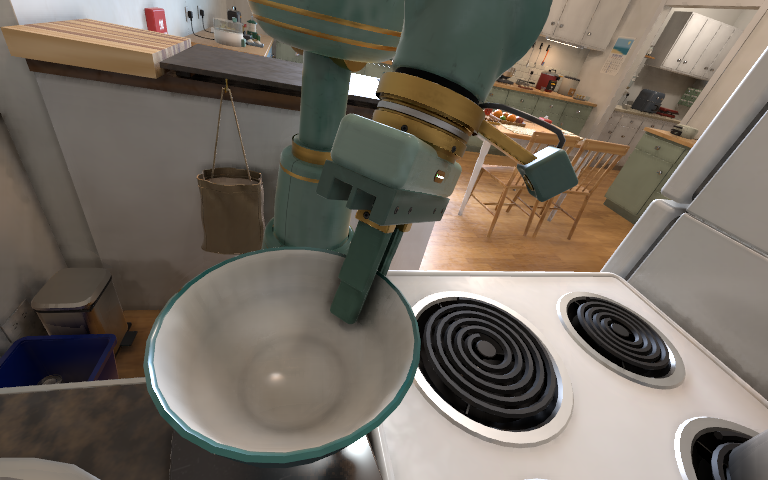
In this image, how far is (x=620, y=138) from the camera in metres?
5.008

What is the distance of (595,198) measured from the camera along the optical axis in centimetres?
401.8

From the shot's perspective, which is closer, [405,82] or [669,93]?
[405,82]

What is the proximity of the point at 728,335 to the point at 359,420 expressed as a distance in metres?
0.706

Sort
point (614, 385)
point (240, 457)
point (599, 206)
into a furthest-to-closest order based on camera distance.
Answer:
point (599, 206) > point (614, 385) > point (240, 457)

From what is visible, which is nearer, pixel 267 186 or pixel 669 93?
pixel 267 186

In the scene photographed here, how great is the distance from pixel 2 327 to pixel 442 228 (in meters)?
2.322

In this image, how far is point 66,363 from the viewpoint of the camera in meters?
1.087

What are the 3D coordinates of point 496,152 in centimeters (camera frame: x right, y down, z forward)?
(163.0, -126.8, 470.8)

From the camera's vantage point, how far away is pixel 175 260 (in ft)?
4.382

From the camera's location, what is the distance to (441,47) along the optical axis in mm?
171

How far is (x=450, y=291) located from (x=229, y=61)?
107.6 centimetres

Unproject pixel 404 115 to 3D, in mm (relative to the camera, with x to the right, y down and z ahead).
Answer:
(12, -70, 184)

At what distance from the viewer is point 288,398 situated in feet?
0.671

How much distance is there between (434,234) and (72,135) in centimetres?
203.9

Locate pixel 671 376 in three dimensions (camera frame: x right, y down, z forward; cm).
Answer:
(42.8, 20.3, 48.4)

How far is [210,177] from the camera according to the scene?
3.783 ft

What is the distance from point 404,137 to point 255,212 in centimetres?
111.0

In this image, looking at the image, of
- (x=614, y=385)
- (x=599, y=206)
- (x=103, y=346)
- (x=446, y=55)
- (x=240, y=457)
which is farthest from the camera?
(x=599, y=206)

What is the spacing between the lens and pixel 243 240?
1.219m

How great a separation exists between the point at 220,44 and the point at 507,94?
11.113 ft

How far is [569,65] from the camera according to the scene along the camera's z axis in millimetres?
4749

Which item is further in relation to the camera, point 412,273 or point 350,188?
point 412,273
